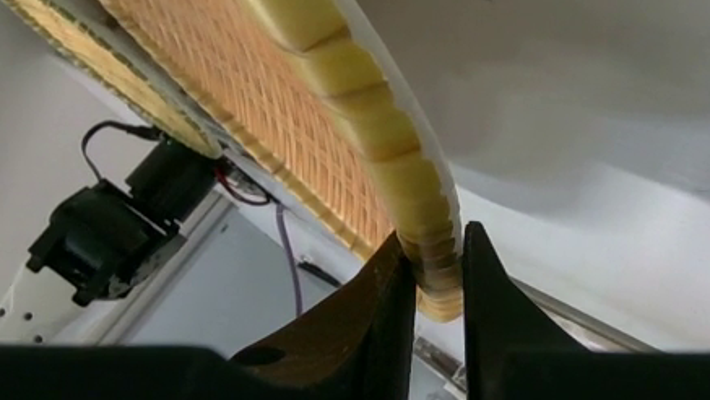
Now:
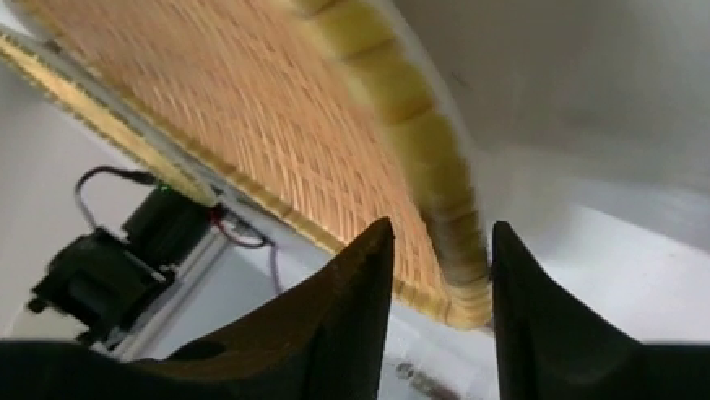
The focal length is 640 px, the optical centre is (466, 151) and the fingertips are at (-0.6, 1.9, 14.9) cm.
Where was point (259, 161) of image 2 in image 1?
[256, 116]
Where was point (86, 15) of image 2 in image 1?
out of view
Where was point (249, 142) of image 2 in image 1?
[248, 95]
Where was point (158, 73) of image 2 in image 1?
[165, 12]
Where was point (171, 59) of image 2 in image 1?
[179, 0]
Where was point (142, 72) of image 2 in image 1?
[149, 6]
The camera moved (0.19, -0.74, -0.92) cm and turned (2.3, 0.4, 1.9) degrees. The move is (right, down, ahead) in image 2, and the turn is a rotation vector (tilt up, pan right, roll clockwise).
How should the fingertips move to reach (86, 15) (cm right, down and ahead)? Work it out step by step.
In image 1: out of view, so can't triangulate
Depth: about 21.4 cm
Right of the camera = (x - centre x) * depth / focal length = (86 - 466) * 21.4 / 640 = -12.7 cm
Down from the camera = (y - centre y) * depth / focal length = (15 - 151) * 21.4 / 640 = -4.5 cm
Offset = (right, down, depth) - fingertips = (-12.7, -4.5, 21.4) - (-0.6, 1.9, 14.9) = (-12.1, -6.4, 6.5) cm
Would closing now pinch that exact spot? no
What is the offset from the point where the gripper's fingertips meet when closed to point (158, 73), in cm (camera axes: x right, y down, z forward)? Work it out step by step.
In image 1: (165, 12)
Lens distortion: small
Without the rotation = (165, 12) rotated by (-2.3, -0.4, -1.9) degrees = (158, 48)
Shift in y = 48 - 73 = -25 px
Pixels from centre = 48 - 151 = -103 px
Depth = (focal length * move down - pixels from centre * move ahead) / shift = (640 * (-0.74) - (-103) * (-0.92)) / (-25) = (-473.6 - 94.76) / (-25) = -568.36 / (-25) = 22.7 cm
Right of the camera = (x - centre x) * depth / focal length = (158 - 466) * 22.7 / 640 = -10.9 cm
Down from the camera = (y - centre y) * depth / focal length = (73 - 151) * 22.7 / 640 = -2.8 cm
Offset = (right, down, depth) - fingertips = (-10.9, -2.8, 22.7) - (-0.6, 1.9, 14.9) = (-10.3, -4.7, 7.8) cm
Would closing now pinch that exact spot? no
